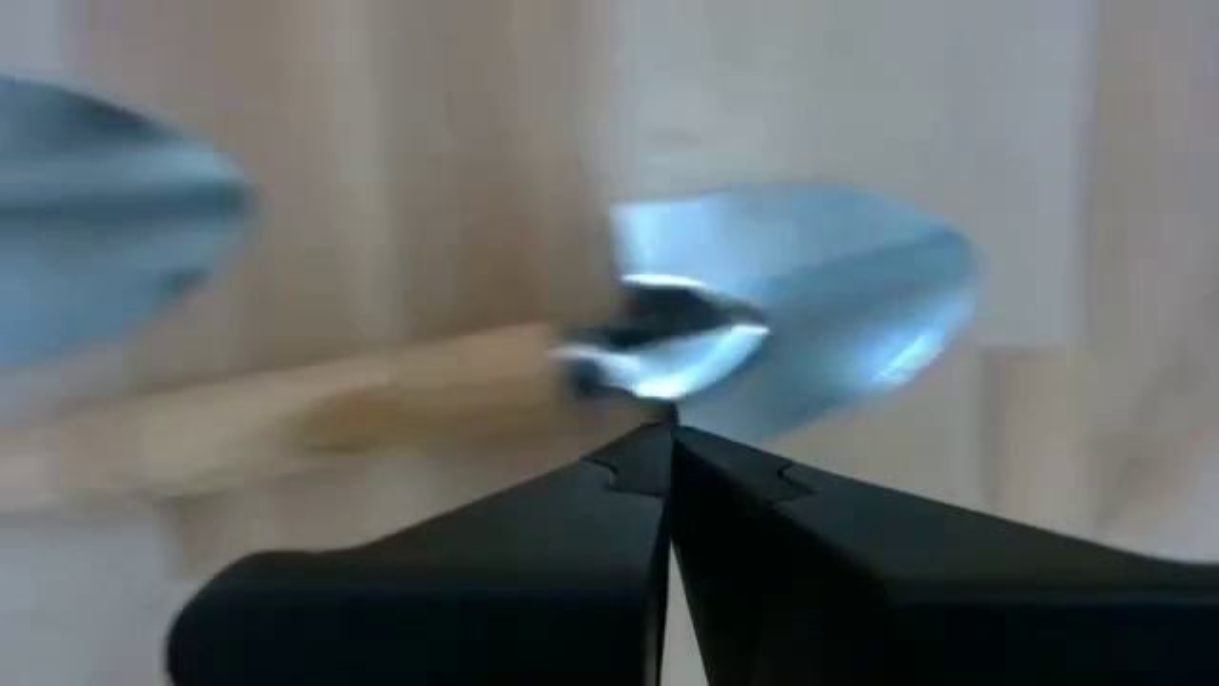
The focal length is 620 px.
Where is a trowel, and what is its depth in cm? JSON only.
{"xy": [797, 282], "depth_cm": 11.3}
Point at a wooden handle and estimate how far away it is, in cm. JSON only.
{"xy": [235, 431], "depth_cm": 9.9}
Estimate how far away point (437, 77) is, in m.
0.104
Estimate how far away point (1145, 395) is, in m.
0.130
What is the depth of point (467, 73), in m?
0.105
